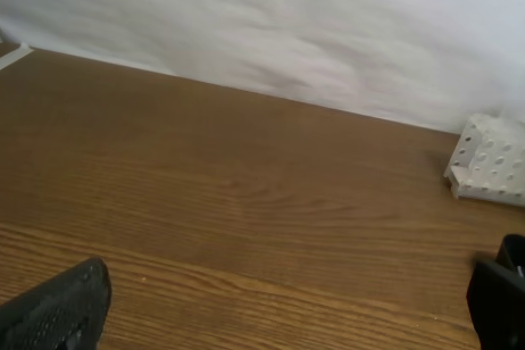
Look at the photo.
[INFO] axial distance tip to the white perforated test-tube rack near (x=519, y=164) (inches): 13
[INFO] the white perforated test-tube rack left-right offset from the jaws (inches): right 10
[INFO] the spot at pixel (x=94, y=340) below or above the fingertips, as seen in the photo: below
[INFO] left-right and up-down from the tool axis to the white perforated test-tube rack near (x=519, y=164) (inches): right 10; down 6
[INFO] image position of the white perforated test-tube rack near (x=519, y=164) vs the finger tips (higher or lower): higher
